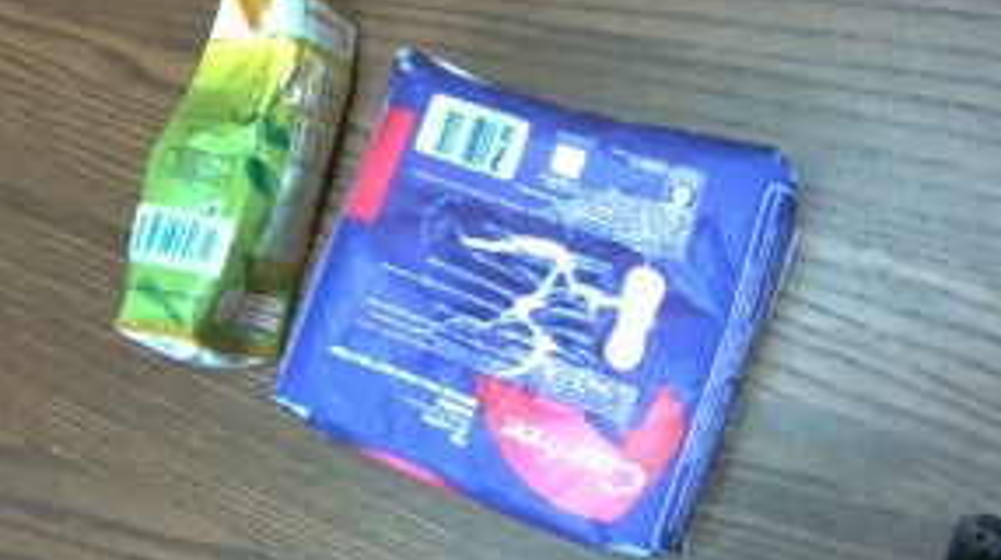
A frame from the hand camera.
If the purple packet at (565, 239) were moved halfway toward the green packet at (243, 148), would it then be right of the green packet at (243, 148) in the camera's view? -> yes
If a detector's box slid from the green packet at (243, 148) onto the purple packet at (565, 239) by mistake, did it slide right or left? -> right
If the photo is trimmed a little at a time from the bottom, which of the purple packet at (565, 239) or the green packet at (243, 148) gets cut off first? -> the purple packet
